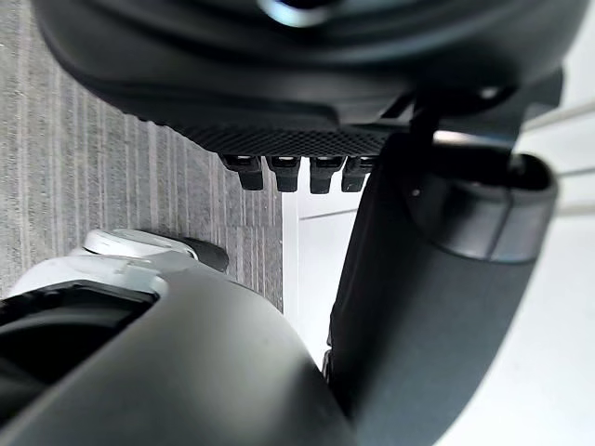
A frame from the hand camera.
### What's the distance from my viewpoint to point 293,345? In millimetres, please. Roughly is fine. Digits only.
79

### depth from camera for point 292,380
In millimetres, please. Roughly is fine. Digits only.
67

### Give the depth of point 20,128 relative to the camera. In millimetres, please. Roughly is fine. Digits only.
459

### Point 267,268 nearer to the lens than point 176,153? Return a boolean.
False

### I'd like the distance from the camera to point 19,243. In millimetres, please. Roughly is fine. Digits only.
461

### Straight-line distance, point 19,243 to point 5,291? In millimetres, please. Roughly is fine. Digits only.
84

